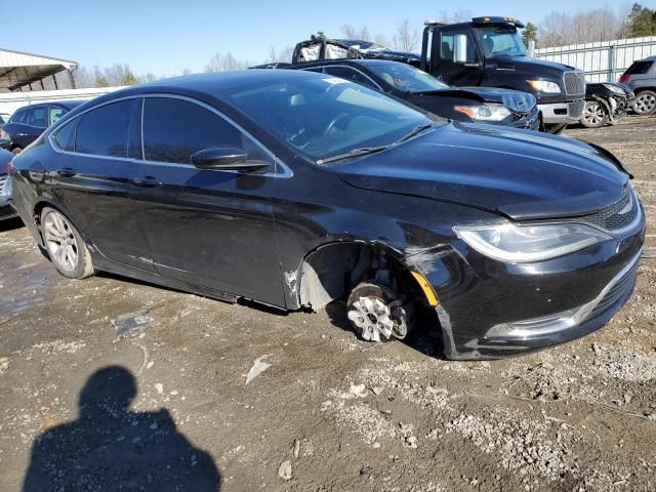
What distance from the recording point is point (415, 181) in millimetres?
2656

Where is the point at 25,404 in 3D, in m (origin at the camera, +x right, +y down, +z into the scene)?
(-1.74, 0.91, 3.07)

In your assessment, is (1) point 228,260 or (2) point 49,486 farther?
(1) point 228,260

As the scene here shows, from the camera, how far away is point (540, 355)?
2930mm

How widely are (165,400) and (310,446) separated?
0.95 metres

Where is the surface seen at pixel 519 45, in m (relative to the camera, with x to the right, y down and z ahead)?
(3.76, -3.94, 10.51)

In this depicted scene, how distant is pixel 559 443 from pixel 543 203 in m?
1.05

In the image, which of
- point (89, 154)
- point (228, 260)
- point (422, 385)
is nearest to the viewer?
point (422, 385)

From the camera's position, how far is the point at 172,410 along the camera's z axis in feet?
9.38

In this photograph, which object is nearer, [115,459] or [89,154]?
[115,459]

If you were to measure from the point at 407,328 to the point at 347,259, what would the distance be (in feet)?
1.74

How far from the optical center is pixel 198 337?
3641mm

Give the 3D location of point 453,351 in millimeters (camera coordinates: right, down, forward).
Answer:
(627, 524, 2668)

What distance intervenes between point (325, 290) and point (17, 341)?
2360 millimetres

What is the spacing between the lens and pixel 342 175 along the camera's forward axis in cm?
284

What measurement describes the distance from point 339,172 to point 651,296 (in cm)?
222

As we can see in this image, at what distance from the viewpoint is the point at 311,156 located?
304cm

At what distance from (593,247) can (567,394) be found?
0.73 metres

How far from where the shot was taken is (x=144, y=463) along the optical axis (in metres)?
2.49

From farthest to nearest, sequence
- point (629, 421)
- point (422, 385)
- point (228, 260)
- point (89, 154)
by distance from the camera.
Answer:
point (89, 154)
point (228, 260)
point (422, 385)
point (629, 421)

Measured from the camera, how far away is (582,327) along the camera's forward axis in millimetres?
2553

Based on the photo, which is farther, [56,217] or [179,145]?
[56,217]

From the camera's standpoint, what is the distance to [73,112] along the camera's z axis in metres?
4.62
